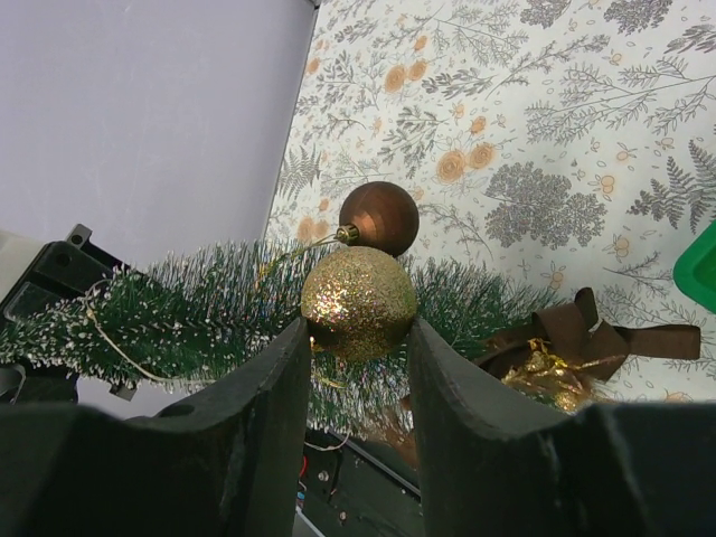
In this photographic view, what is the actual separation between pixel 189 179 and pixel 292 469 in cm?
75.6

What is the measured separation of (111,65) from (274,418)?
76.4 centimetres

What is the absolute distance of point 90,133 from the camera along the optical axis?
0.658 meters

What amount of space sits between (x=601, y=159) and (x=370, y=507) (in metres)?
0.458

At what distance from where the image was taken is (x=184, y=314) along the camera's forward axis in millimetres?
192

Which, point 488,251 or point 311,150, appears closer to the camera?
point 488,251

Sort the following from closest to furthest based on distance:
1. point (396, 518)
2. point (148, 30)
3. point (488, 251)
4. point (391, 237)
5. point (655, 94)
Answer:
point (391, 237) < point (655, 94) < point (488, 251) < point (396, 518) < point (148, 30)

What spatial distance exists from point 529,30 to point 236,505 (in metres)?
0.542

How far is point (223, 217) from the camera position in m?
0.824

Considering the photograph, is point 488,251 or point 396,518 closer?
point 488,251

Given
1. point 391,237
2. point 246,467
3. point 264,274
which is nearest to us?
point 246,467

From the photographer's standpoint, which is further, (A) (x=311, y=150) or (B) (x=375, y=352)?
(A) (x=311, y=150)

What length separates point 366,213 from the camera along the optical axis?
24.8 centimetres

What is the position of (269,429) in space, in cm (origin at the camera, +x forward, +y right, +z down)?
(7.9, -1.7, 2.8)

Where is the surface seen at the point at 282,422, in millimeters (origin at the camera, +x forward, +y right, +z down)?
(91, -17, 31)

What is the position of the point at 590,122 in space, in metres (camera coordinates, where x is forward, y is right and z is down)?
(0.411, 0.215, -0.143)

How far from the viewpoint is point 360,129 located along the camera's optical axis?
651 millimetres

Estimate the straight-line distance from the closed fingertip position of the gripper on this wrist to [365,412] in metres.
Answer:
0.091

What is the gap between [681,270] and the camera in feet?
0.959

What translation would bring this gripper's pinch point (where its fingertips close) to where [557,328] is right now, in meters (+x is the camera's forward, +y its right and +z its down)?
(0.059, 0.095, 0.007)

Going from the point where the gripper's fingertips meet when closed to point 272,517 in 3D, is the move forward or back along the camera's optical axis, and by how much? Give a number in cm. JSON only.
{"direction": "back", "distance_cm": 6.6}

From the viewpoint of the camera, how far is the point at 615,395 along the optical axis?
0.362 meters

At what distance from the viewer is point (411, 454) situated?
0.249 metres

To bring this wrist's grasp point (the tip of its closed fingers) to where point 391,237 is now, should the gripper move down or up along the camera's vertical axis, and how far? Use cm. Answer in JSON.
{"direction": "up", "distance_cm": 4.0}

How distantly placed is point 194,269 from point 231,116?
2.208 ft

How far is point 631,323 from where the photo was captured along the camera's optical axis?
36.2 centimetres

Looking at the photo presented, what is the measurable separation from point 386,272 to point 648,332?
0.183 meters
